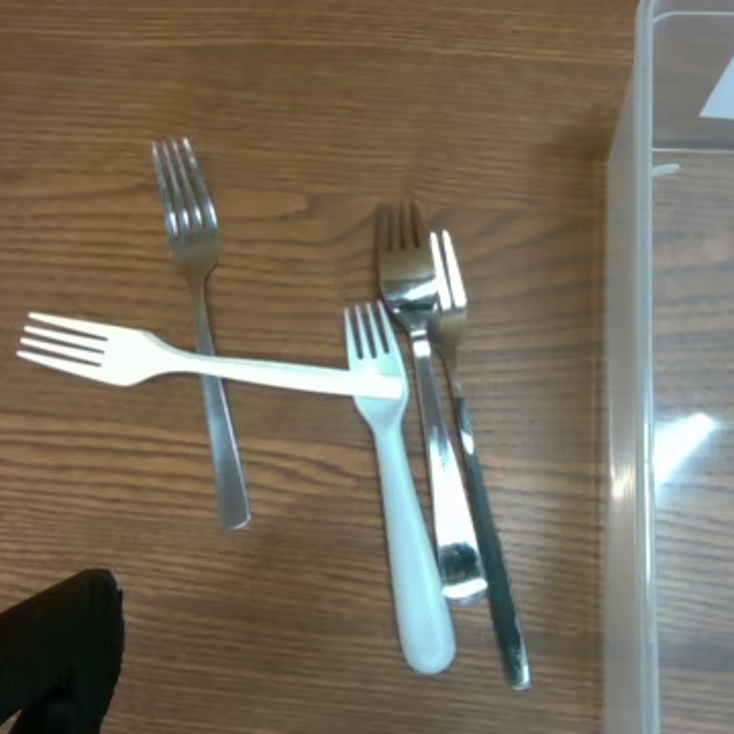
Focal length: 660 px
1. After a horizontal flip of the picture, which one should I tell a viewer is the rightmost, the white plastic fork at (x=117, y=355) or the metal fork at (x=408, y=278)?
The white plastic fork
2. To nest the white plastic fork at (x=117, y=355) onto the metal fork at (x=408, y=278), which horizontal direction must the white plastic fork at (x=117, y=355) move as the camera sees it: left or right?
Right
